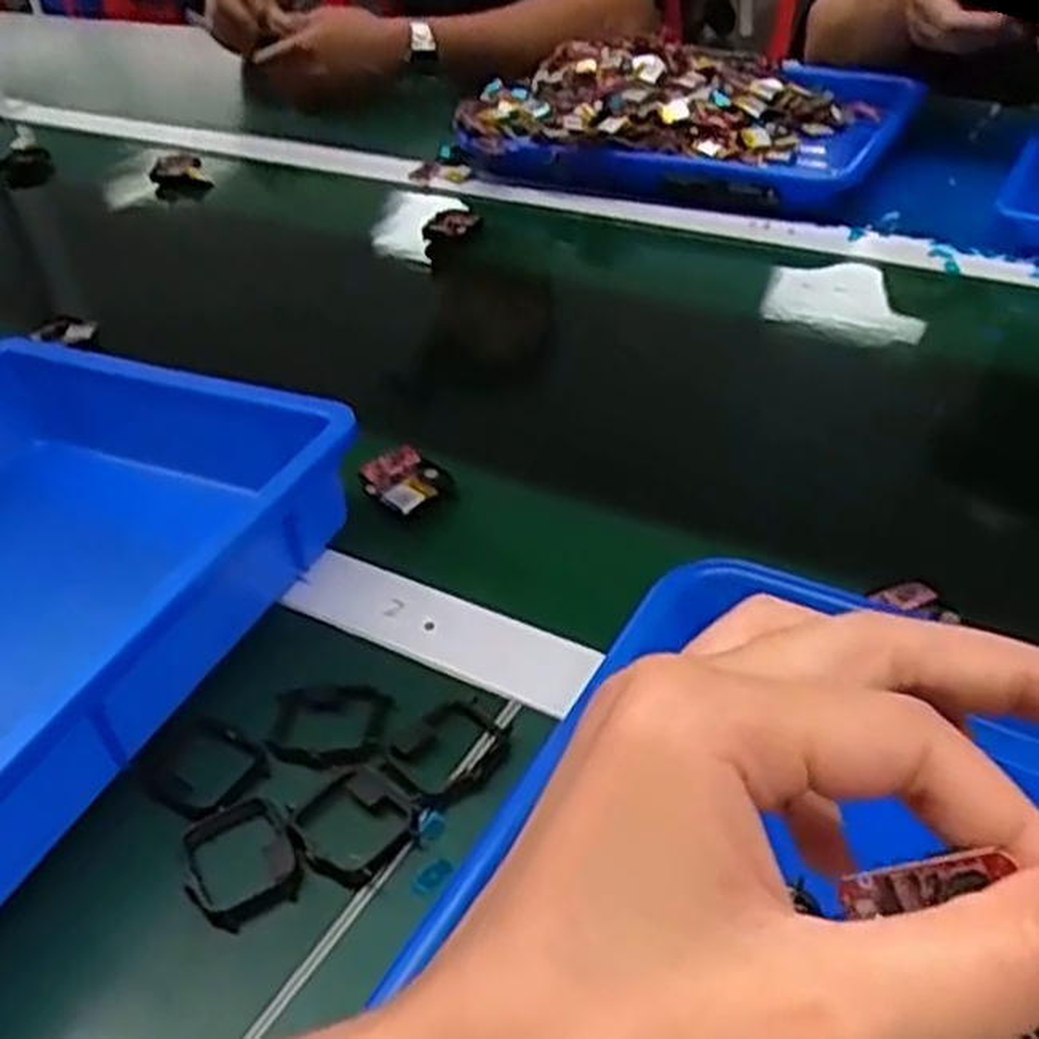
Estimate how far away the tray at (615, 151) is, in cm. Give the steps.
Edge pixels: (461, 103), (888, 151)
Physical size ≈ 34.7 cm
Apparent size = √((888 − 461)² + (151 − 103)²) = 430 px
Focal length ≈ 1100 px
Distance = focal length × physical size / apparent size = 1100 × 34.7 / 430 = 88.8 cm
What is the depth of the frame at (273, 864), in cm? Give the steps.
Edge pixels: (187, 894), (294, 831)
Physical size ≈ 4.5 cm
Apparent size = √((294 − 187)² + (894 − 831)²) = 124 px
Distance = focal length × physical size / apparent size = 1100 × 4.5 / 124 = 39.9 cm
